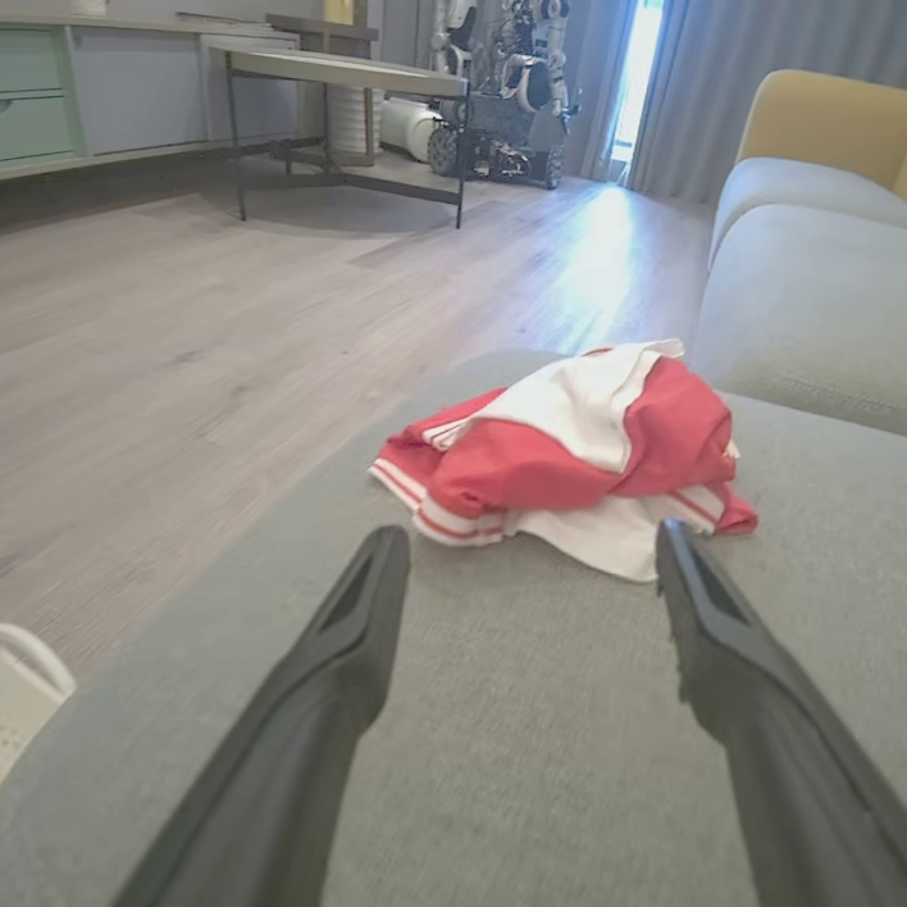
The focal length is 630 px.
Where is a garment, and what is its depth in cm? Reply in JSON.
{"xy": [578, 455], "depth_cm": 29.3}
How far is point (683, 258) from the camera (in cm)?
240.1
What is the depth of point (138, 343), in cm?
120.8
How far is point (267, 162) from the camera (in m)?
2.715
